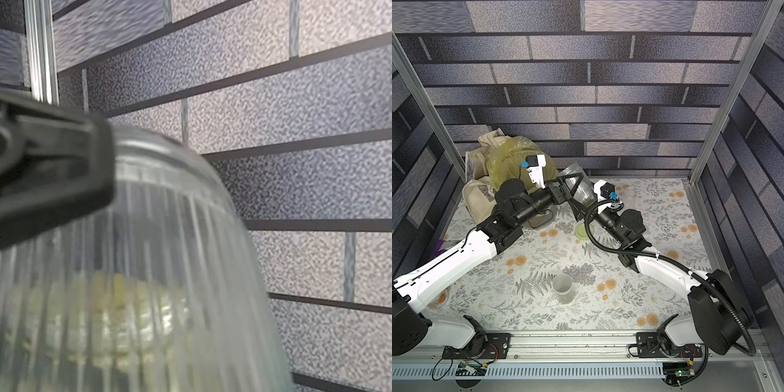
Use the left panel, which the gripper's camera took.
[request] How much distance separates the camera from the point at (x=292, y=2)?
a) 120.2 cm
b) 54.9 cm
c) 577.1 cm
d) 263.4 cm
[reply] b
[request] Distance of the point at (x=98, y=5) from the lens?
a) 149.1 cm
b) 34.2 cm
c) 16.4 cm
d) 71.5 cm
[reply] d
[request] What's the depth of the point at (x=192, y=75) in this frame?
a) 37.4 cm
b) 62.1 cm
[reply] b
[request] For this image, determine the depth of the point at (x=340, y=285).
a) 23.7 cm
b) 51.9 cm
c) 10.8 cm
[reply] b
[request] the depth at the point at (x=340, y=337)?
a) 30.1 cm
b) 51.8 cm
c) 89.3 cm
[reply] b
